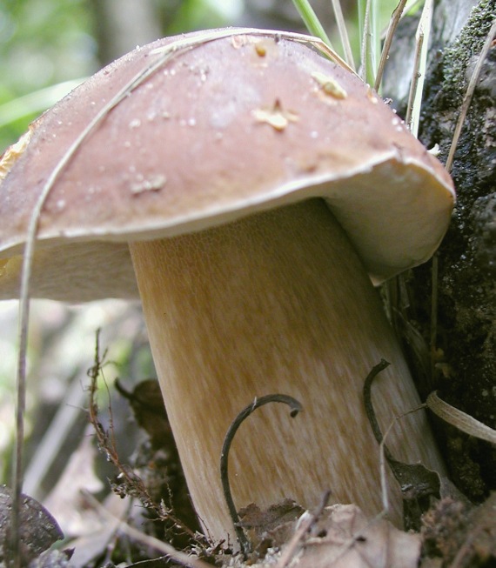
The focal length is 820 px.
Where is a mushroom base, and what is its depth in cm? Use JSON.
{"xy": [277, 345], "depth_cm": 20.2}
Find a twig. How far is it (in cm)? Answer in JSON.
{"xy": [225, 455], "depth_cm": 19.8}
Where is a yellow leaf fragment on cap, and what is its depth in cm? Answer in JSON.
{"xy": [275, 116], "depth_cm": 16.8}
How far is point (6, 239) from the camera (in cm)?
17.8
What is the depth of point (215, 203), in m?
0.158
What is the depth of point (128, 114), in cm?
17.6
